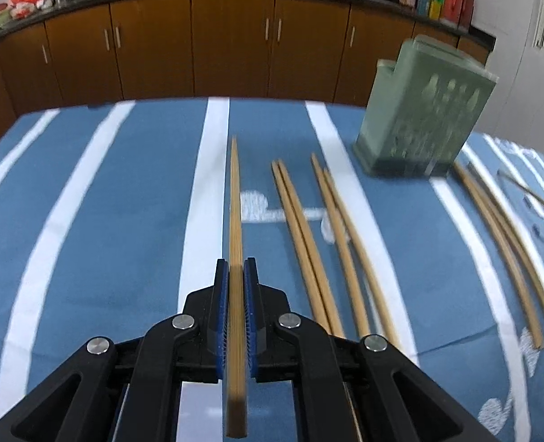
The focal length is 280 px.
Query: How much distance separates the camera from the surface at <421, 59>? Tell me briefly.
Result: The depth is 16.9 centimetres.
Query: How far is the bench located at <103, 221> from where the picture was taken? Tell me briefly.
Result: Close to 19.4 centimetres.
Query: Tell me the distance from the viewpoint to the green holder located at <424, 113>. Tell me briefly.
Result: Approximately 21.6 centimetres.
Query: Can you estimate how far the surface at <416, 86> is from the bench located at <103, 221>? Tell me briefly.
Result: approx 28.5 centimetres
